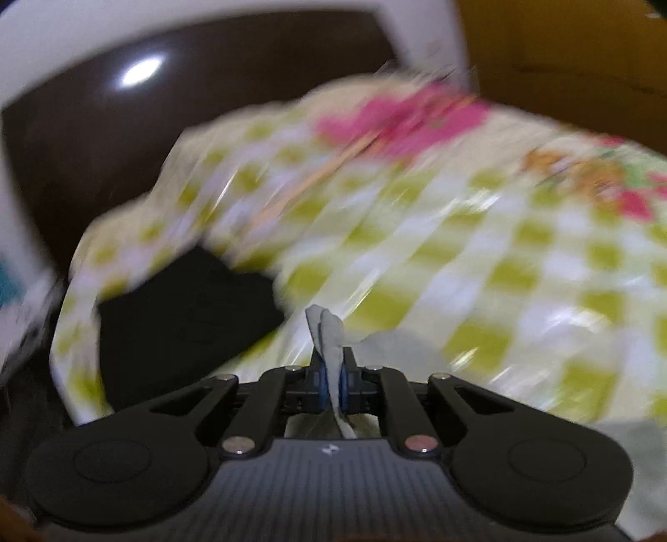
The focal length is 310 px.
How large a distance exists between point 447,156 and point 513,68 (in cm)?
171.6

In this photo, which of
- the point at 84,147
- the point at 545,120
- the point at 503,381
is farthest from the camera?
the point at 545,120

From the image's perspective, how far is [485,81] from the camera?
1669 mm

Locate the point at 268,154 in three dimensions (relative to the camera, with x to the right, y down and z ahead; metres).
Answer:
(-0.128, -0.261, 0.605)

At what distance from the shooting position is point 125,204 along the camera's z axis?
64.8 centimetres

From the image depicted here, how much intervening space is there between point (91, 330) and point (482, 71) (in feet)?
8.08

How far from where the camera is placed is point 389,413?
7.2 cm

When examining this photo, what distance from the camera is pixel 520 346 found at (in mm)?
235

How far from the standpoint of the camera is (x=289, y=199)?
21.06 inches

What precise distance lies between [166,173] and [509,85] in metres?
2.15

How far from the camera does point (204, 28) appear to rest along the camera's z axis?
0.67 meters

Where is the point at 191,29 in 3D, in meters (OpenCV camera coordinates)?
(-0.419, -0.761, 0.645)

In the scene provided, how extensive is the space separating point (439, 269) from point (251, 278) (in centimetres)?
22.0

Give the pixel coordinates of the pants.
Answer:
[328, 334]

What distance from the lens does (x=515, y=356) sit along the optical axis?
0.23m

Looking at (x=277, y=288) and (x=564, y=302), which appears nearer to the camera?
(x=564, y=302)

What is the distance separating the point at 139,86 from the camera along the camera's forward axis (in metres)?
0.60

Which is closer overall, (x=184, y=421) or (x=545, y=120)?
(x=184, y=421)
